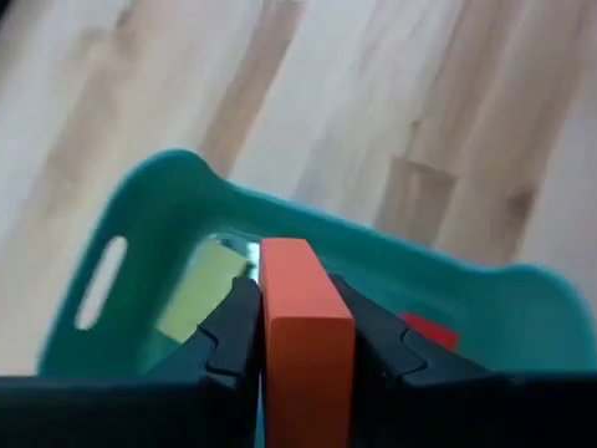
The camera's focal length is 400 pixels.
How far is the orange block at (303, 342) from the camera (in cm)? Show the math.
Real size ~ 1.5 cm
Edge pixels: (265, 344), (354, 341)
Size in pixels = sqrt((354 - 265)**2 + (344 - 341)**2) = 89 px
Distance from the camera = focal length * real size / size in pixels = 400 * 1.5 / 89 = 6.7 cm
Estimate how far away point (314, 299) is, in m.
0.075
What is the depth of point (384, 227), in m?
0.242
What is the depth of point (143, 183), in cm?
19.2
